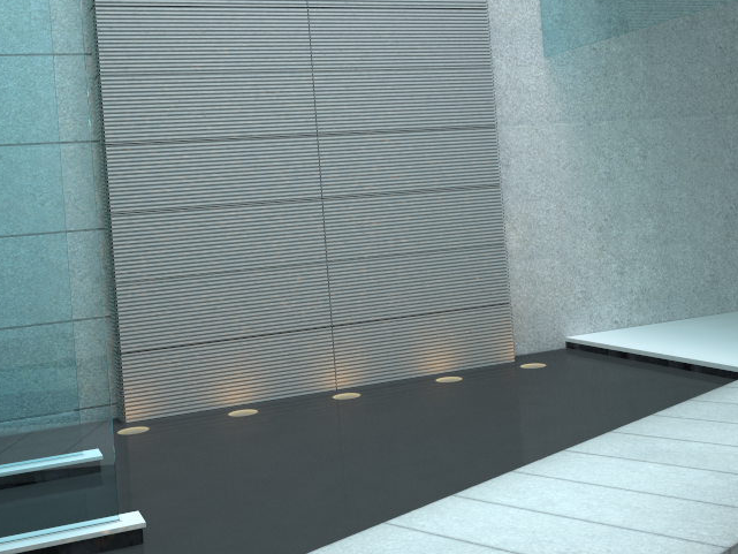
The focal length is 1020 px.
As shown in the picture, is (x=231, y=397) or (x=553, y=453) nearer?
(x=553, y=453)

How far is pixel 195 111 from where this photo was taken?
4.72 metres

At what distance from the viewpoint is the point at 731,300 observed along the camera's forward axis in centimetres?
613

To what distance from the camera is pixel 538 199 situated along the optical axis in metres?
5.61

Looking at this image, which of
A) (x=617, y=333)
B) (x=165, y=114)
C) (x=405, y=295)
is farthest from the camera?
(x=617, y=333)

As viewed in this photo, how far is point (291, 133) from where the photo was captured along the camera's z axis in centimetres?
489

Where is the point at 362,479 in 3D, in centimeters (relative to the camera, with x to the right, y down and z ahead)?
(-2, 66, 340)

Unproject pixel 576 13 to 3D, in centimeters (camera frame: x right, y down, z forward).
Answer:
(110, -139, 526)

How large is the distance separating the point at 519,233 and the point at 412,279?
2.57 feet

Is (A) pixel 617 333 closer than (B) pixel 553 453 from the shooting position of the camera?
No

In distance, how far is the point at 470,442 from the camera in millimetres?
3751

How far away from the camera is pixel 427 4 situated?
511 cm

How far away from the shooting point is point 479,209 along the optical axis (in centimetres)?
527

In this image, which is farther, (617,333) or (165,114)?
(617,333)

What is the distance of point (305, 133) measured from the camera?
16.1 ft

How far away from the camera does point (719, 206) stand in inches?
239

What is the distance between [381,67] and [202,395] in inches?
71.1

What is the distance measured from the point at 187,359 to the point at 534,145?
2.23 meters

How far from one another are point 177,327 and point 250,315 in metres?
0.34

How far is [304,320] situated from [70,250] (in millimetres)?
2144

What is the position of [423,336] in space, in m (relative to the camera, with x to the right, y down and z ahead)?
(0.27, 0.30, 5.18)

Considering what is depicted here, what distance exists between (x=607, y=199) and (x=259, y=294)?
2157 mm

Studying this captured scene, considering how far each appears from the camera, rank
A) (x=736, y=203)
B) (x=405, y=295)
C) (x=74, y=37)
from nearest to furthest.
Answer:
(x=74, y=37)
(x=405, y=295)
(x=736, y=203)
